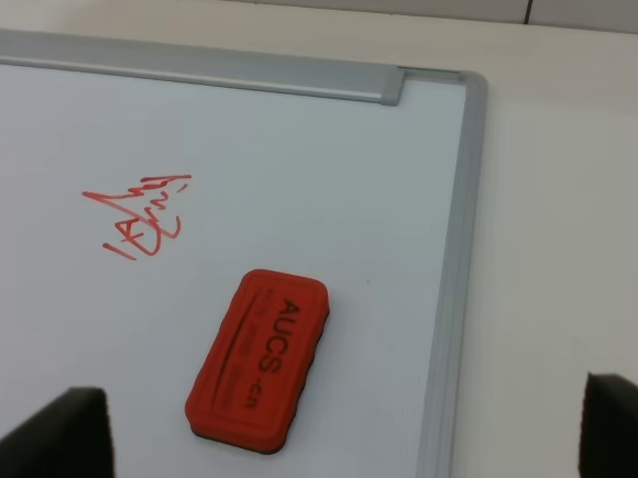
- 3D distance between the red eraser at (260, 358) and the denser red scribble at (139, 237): 15.3cm
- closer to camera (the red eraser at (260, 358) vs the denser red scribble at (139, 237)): The red eraser
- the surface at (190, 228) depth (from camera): 48.8cm
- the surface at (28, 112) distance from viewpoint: 58.4cm
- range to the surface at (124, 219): 49.7cm
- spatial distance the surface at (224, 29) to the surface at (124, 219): 25.4cm
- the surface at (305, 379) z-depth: 39.6cm
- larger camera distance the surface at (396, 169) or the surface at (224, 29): The surface at (224, 29)
